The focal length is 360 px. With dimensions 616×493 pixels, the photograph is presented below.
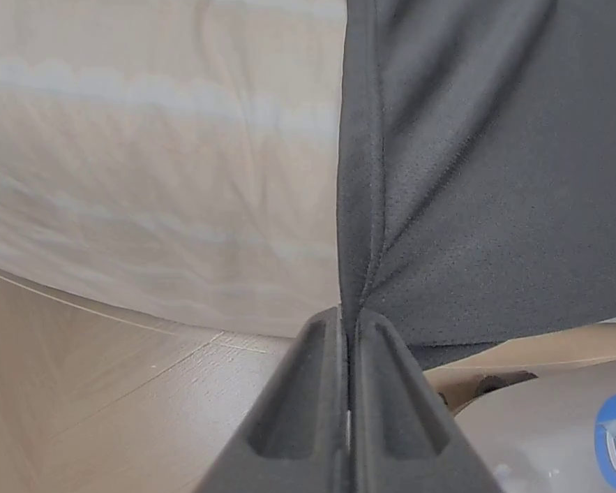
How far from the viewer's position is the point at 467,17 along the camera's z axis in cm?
16.0

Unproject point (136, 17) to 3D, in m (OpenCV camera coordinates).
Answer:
(-0.093, -0.111, 0.154)

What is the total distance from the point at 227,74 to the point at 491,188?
0.423ft

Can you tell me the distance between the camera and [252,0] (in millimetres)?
166

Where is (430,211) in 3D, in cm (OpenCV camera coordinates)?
(4.8, -1.2, 14.0)

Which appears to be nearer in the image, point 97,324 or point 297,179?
point 297,179

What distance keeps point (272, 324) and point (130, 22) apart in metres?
0.247

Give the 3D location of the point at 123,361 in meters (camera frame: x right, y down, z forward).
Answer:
(-0.251, 0.168, 0.491)

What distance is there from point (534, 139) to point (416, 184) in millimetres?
67

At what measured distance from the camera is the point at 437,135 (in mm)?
143

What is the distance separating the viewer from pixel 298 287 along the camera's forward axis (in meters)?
0.226

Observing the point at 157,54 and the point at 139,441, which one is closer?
the point at 157,54

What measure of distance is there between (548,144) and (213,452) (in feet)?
1.689

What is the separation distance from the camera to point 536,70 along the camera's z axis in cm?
15.4

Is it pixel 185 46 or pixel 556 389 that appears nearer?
pixel 185 46

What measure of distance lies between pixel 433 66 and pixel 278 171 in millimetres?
89

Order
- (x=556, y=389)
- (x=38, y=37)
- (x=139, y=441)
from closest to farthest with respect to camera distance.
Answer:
(x=38, y=37) < (x=556, y=389) < (x=139, y=441)

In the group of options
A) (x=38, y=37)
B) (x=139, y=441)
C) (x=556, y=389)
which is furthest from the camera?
(x=139, y=441)

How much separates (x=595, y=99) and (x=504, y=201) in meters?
0.096

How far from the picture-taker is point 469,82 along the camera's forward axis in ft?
0.483

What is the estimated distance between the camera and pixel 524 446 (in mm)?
263

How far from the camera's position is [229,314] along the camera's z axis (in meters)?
0.304

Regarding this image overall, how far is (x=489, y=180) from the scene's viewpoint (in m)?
0.143
